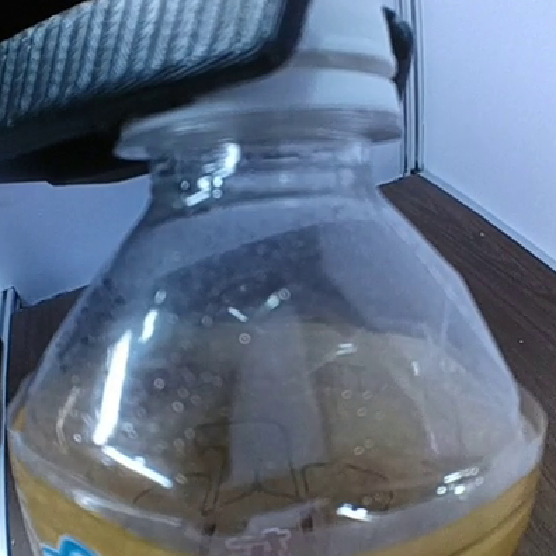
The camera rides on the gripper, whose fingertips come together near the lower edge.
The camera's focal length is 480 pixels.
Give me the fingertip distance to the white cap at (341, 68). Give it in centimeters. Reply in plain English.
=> The gap from the gripper tips to the white cap at (341, 68) is around 9.0 cm.
